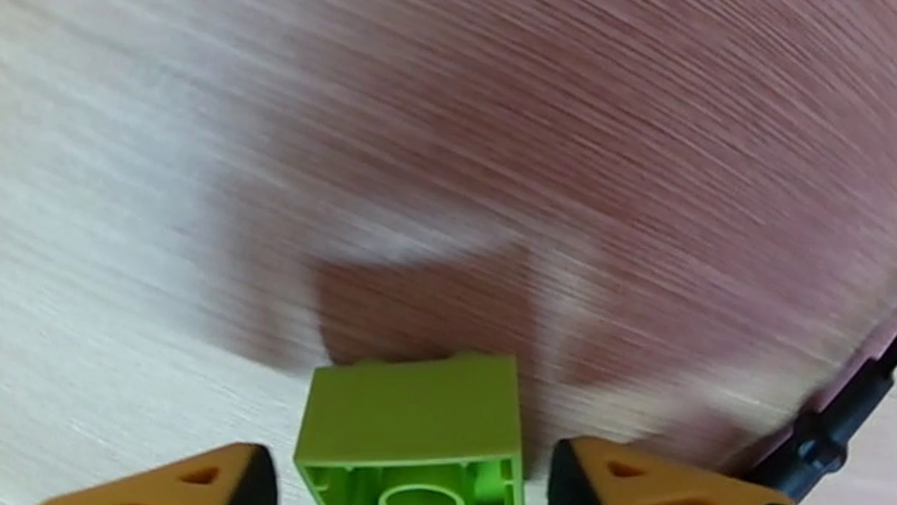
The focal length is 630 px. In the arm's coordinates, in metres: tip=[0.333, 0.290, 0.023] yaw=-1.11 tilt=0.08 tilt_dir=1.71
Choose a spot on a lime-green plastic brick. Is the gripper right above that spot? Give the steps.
Lime-green plastic brick: pixel (407, 407)
Spot straight below the gripper: (419, 472)
Offset right in the image ≈ -0.002 m
Offset up in the image ≈ 0.014 m
Image right, in the arm's axes = (cos(yaw), sin(yaw)) = (cos(-1.11), sin(-1.11)) = (0.445, -0.896)
Image up, in the arm's axes = (-sin(yaw), cos(yaw)) = (0.896, 0.445)
Move = offset right × image right + offset up × image up = -0.002 × (0.445, -0.896) + 0.014 × (0.896, 0.445) = (0.012, 0.008) m
Goal = tip + move = (0.333, 0.290) + (0.012, 0.008) = (0.345, 0.298) m
Length of the move = √(0.012² + 0.008²) = 0.014 m
Lined up (within 0.02 m)? 0.014 < 0.02, so yes
